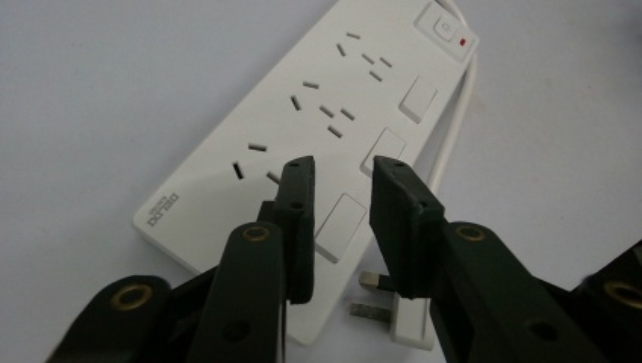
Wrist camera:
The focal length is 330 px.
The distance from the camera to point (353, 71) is 0.18 meters.
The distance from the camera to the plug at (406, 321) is 0.15 meters.
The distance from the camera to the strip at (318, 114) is 0.16 meters.
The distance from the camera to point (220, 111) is 0.17 meters.
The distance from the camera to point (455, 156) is 0.22 meters.
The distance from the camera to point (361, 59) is 0.18 meters.
